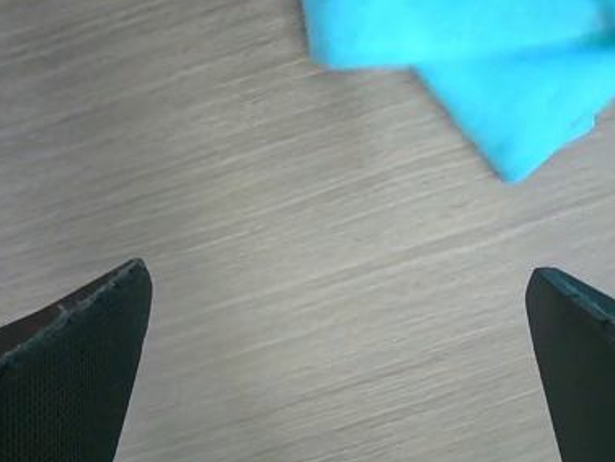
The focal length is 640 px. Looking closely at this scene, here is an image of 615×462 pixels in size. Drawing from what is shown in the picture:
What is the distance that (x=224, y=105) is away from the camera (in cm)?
32.7

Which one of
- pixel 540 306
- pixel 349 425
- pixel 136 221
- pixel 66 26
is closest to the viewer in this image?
pixel 540 306

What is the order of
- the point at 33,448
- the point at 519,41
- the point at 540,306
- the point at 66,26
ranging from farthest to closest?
the point at 66,26, the point at 519,41, the point at 540,306, the point at 33,448

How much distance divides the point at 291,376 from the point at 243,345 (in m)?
0.033

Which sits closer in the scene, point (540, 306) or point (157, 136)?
point (540, 306)

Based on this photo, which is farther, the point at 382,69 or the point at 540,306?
the point at 382,69

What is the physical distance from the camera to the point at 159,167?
338mm

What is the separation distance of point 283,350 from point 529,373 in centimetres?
14.6

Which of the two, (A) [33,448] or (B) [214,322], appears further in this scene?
(B) [214,322]

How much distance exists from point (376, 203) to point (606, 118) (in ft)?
0.428

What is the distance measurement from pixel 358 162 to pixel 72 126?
147 millimetres

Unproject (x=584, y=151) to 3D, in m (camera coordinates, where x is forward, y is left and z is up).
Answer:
(0.331, -0.149, 0.043)

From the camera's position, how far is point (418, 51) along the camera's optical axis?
0.297m

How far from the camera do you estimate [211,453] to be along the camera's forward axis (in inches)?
15.43

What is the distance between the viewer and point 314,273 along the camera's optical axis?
35.5 centimetres

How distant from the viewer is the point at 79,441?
0.113 meters

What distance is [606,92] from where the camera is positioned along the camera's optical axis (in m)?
0.301

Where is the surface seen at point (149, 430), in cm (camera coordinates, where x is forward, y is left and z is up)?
(38.7, 9.2, -11.6)

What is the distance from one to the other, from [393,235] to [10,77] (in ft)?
0.692

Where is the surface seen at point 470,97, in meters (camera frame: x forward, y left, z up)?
(0.304, -0.079, 0.065)

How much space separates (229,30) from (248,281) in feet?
0.438

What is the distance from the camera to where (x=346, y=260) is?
0.352 meters

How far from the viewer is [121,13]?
0.314 metres
